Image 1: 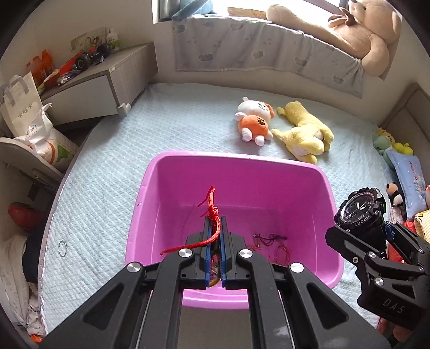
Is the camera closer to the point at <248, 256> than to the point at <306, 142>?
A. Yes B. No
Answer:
A. Yes
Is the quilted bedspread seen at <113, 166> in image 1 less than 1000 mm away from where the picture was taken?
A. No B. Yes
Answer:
B. Yes
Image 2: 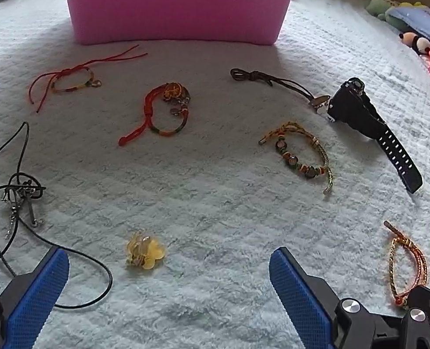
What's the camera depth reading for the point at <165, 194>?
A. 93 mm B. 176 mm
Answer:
B. 176 mm
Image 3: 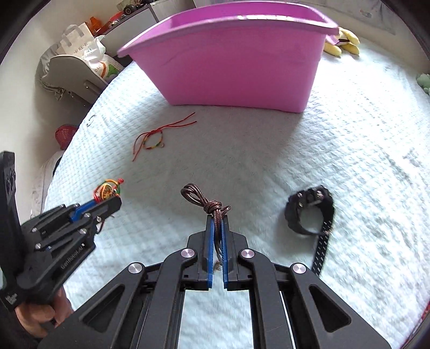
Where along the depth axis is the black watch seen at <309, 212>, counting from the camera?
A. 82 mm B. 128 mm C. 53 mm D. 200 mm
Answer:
D. 200 mm
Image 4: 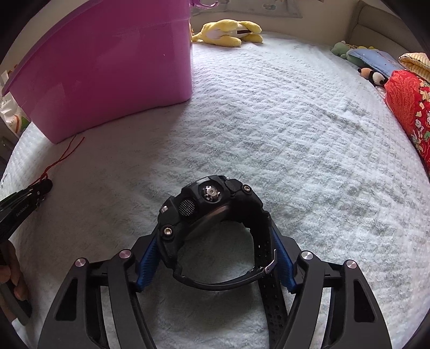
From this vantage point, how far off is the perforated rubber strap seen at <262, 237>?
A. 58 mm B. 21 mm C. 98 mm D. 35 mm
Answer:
C. 98 mm
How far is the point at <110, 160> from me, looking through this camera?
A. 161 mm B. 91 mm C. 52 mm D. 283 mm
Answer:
A. 161 mm
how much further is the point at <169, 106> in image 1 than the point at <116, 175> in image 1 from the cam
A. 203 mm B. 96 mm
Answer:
A. 203 mm
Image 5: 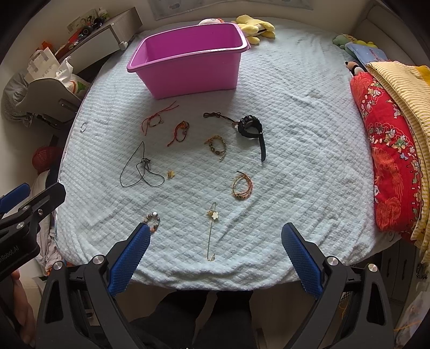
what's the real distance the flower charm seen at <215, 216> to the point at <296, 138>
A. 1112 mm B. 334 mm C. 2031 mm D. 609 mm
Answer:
B. 334 mm
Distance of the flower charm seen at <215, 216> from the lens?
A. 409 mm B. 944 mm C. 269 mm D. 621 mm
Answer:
A. 409 mm
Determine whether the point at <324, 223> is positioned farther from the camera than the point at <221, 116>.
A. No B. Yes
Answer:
A. No
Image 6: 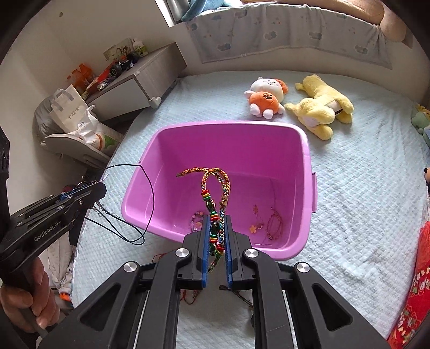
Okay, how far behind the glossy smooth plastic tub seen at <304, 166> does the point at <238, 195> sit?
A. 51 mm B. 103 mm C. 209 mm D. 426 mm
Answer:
C. 209 mm
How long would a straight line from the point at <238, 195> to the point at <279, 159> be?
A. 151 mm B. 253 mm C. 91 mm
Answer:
A. 151 mm
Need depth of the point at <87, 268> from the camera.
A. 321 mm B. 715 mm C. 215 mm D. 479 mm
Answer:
D. 479 mm
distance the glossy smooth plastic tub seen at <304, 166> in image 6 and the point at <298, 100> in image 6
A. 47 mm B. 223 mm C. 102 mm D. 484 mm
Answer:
D. 484 mm
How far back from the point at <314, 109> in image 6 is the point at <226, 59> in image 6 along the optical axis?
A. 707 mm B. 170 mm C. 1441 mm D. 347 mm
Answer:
D. 347 mm
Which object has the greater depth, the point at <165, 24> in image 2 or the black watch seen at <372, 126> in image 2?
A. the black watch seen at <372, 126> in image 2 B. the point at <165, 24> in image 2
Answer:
B. the point at <165, 24> in image 2
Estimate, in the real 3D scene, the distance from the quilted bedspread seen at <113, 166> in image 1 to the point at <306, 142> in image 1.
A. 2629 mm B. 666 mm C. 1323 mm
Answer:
B. 666 mm
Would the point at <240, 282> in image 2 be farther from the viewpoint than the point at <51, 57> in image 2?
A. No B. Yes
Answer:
A. No
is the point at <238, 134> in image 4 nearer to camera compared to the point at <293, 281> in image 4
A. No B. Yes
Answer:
A. No
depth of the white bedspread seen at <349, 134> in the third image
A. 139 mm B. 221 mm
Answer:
B. 221 mm
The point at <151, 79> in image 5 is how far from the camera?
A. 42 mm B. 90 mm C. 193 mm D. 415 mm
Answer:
D. 415 mm
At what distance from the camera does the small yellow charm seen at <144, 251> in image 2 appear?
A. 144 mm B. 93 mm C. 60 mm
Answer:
A. 144 mm
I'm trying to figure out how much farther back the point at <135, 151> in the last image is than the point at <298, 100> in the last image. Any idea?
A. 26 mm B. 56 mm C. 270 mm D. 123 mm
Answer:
D. 123 mm
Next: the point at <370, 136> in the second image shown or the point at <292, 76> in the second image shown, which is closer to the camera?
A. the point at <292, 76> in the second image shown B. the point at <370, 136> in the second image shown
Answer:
B. the point at <370, 136> in the second image shown
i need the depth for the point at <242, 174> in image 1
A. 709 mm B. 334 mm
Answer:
B. 334 mm
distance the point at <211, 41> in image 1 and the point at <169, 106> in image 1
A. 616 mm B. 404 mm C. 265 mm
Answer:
B. 404 mm
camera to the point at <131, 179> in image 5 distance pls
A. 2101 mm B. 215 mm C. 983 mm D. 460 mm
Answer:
D. 460 mm
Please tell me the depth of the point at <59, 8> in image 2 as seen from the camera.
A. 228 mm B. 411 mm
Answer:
B. 411 mm
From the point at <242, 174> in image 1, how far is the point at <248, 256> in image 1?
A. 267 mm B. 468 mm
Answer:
A. 267 mm
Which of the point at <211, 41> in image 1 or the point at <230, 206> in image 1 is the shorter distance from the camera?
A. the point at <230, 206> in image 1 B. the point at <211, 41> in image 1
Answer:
A. the point at <230, 206> in image 1
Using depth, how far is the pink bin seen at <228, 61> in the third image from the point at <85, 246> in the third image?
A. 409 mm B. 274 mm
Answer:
B. 274 mm
